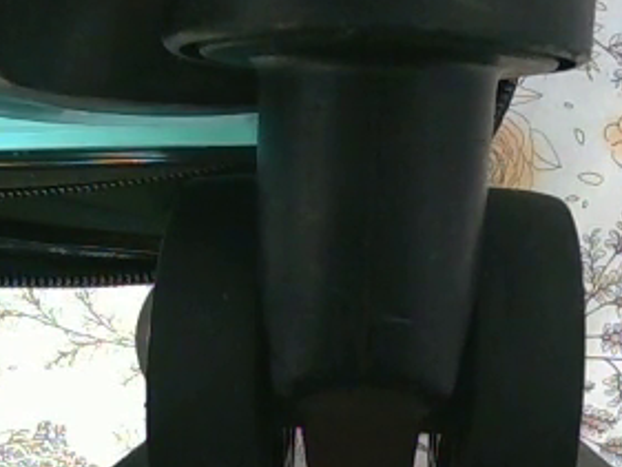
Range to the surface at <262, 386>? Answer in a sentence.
Seen from the camera, the surface at <262, 386> lies at a depth of 10.0 centimeters.

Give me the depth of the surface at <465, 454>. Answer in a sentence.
The surface at <465, 454> sits 9.7 centimeters from the camera.

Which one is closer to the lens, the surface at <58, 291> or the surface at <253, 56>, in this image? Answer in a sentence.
Between the surface at <58, 291> and the surface at <253, 56>, the one more in the foreground is the surface at <253, 56>.

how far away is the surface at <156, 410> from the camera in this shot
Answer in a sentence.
The distance from the camera to the surface at <156, 410> is 9.9 centimeters.

